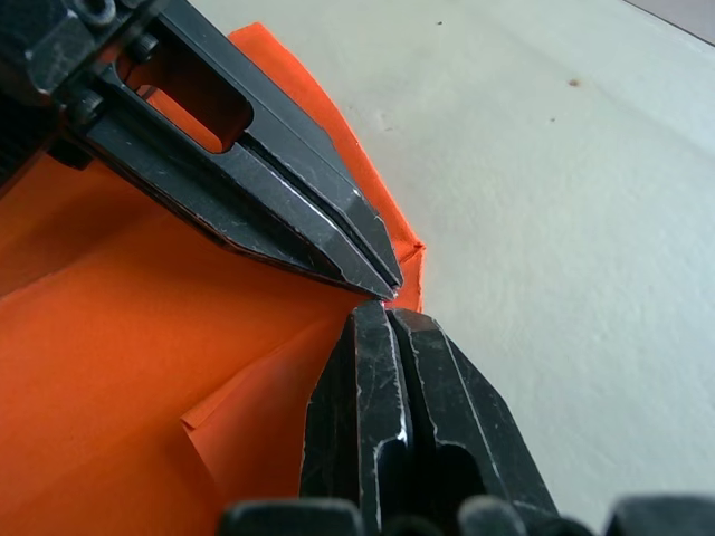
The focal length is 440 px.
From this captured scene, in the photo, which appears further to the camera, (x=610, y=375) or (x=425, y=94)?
(x=425, y=94)

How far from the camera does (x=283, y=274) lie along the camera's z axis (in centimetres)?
11.3

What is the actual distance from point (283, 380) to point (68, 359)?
2.02 inches

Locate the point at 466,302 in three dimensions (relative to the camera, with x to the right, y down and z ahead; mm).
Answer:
(27, 9, 108)

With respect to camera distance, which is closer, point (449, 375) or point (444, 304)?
point (449, 375)

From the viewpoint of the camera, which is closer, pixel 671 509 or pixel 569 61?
pixel 671 509

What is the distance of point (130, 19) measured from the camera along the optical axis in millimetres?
78

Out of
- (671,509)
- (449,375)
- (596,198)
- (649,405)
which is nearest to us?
(671,509)

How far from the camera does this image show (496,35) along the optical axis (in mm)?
151

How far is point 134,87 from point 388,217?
0.217 feet

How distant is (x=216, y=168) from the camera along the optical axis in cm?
8.7

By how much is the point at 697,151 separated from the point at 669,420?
8.0cm

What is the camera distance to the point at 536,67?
0.468ft

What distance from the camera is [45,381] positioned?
9.9cm

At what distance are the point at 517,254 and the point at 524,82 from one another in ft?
0.21

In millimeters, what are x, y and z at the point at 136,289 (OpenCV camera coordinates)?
(-56, 6, 110)

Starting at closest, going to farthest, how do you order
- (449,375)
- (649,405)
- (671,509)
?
(671,509), (449,375), (649,405)

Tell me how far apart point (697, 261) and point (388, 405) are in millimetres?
93

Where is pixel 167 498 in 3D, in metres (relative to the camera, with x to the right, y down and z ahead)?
(-0.038, 0.047, 0.087)

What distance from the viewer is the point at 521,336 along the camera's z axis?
102mm

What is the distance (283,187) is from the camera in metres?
0.09

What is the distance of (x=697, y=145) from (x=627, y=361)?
2.86 inches

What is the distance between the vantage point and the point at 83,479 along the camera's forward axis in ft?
0.30
